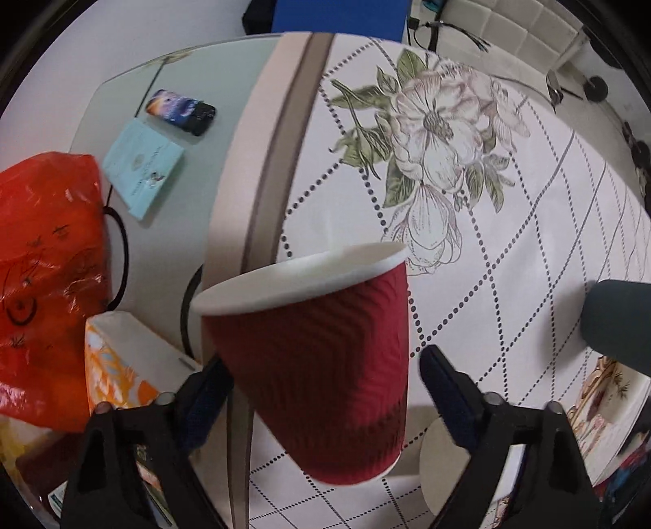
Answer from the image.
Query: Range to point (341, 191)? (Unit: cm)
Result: 13.1
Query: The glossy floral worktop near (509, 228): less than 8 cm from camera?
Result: Nope.
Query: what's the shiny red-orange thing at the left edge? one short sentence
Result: It's a plastic bag.
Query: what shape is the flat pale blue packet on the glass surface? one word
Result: Rectangular
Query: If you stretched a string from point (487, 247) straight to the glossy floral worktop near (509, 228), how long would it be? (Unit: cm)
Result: 2.4
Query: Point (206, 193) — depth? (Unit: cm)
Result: 13.2
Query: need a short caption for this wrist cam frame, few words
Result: Gripper over a red paper cup
